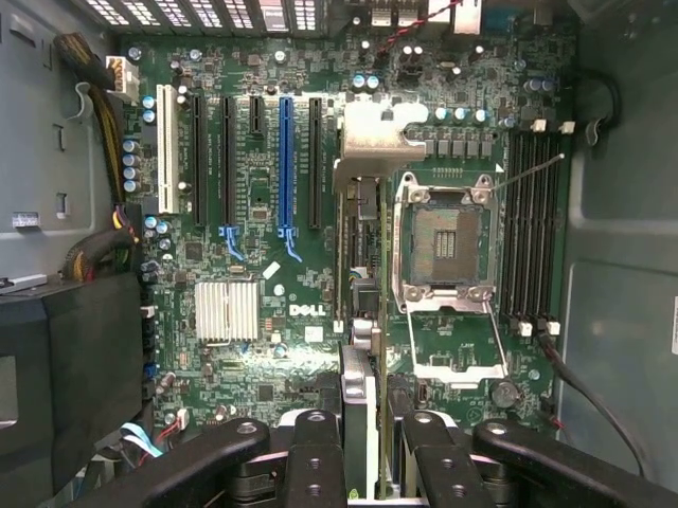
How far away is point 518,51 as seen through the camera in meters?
0.296

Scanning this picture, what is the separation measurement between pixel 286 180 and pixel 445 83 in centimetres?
13.3

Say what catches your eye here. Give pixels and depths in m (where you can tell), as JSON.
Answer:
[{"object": "gpu", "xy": [360, 275]}, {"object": "open processor socket", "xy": [445, 242], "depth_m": 0.305}]

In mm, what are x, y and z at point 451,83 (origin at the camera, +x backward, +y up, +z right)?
(-296, 126, 81)

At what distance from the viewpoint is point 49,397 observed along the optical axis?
7.56 inches

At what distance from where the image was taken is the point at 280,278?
305 millimetres

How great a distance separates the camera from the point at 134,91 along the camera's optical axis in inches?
11.06

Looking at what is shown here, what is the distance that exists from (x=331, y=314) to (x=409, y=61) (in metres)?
0.190

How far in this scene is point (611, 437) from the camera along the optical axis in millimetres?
258

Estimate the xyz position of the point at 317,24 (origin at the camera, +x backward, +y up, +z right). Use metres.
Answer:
(-0.271, 0.153, -0.013)

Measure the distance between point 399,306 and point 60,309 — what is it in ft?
0.689

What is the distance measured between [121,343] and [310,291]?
12.8cm

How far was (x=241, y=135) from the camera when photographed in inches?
11.60

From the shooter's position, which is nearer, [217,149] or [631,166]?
[631,166]

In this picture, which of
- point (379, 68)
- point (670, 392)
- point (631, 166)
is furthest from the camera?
point (379, 68)

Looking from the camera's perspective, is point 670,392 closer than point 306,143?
Yes

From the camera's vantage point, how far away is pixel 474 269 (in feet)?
1.010

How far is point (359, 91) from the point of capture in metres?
0.293
